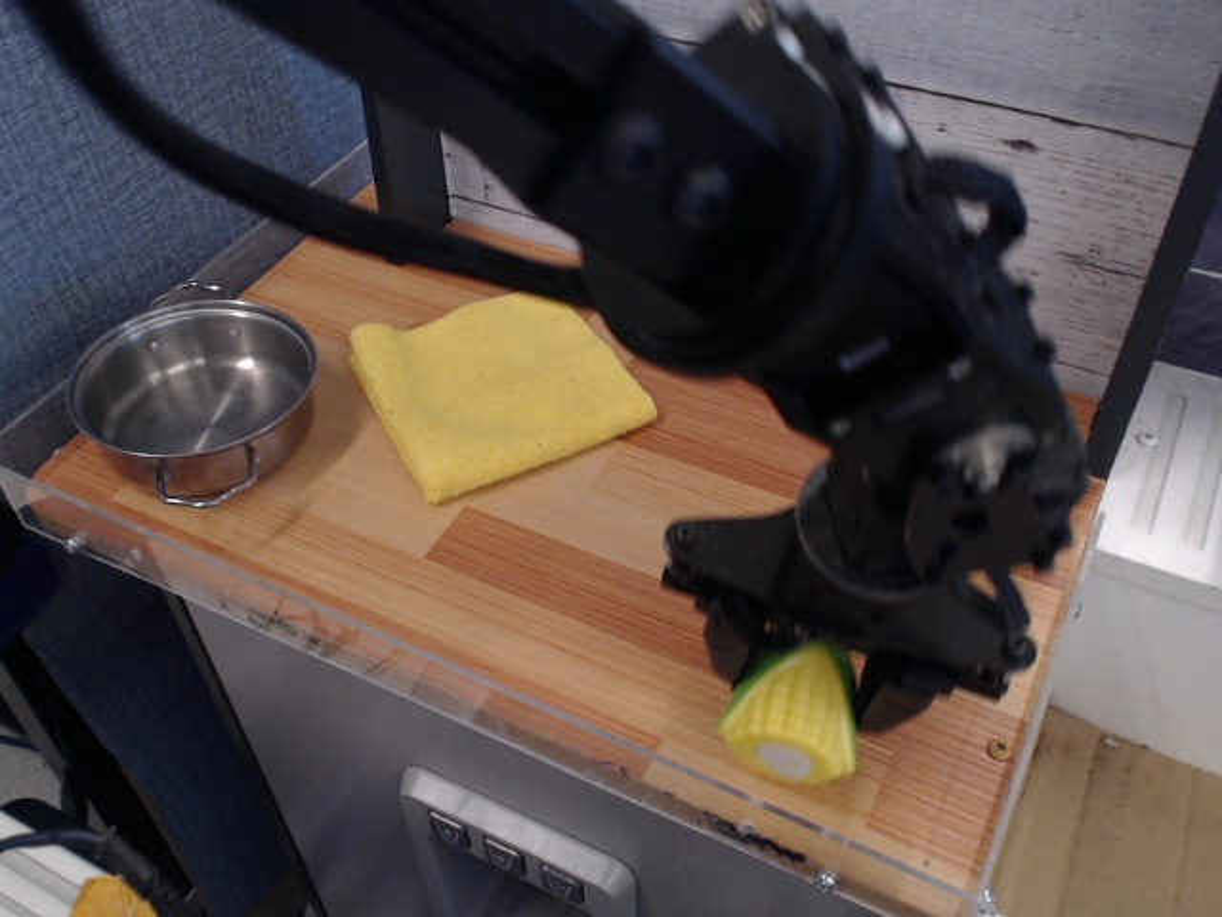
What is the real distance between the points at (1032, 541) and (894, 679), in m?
0.09
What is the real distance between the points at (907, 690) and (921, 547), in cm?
9.9
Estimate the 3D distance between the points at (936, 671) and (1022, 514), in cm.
10.0
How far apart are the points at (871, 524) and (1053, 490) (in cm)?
3.8
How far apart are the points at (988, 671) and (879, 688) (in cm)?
3.5
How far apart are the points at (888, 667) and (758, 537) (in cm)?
5.8
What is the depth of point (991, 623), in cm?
30.9
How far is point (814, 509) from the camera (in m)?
0.27
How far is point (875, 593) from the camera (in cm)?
26.4
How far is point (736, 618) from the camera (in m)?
0.33
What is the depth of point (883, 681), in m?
0.34
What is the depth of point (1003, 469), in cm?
21.3
